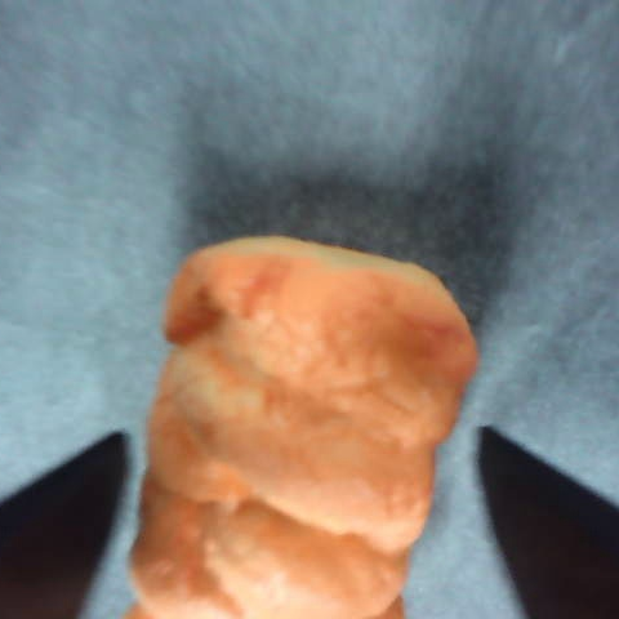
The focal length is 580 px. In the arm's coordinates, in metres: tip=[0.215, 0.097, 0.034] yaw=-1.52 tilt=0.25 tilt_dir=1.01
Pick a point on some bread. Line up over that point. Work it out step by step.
Bread: at (303, 440)
Spot straight below the gripper: (305, 447)
Error right in the picture ≈ 0.006 m
Error up in the picture ≈ 0.019 m
Picture right, in the arm's axes = (cos(yaw), sin(yaw)) = (cos(-1.52), sin(-1.52)) = (0.051, -0.999)
Picture up, in the arm's axes = (-sin(yaw), cos(yaw)) = (0.999, 0.051)
Move = error right * picture right + error up * picture up = 0.006 * (0.051, -0.999) + 0.019 * (0.999, 0.051) = (0.019, -0.005) m
New position = tip + move = (0.215, 0.097) + (0.019, -0.005) = (0.234, 0.092) m
Length of the move = sqrt(0.019^2 + (-0.005)^2) = 0.01965 m
Lined up already (within 0.02 m)? 0.01965 < 0.02, so yes
